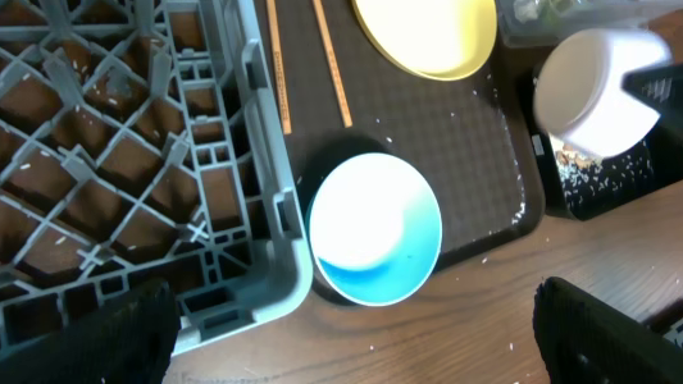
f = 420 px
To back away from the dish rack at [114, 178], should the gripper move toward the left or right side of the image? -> right
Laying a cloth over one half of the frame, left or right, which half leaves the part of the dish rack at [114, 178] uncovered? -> right
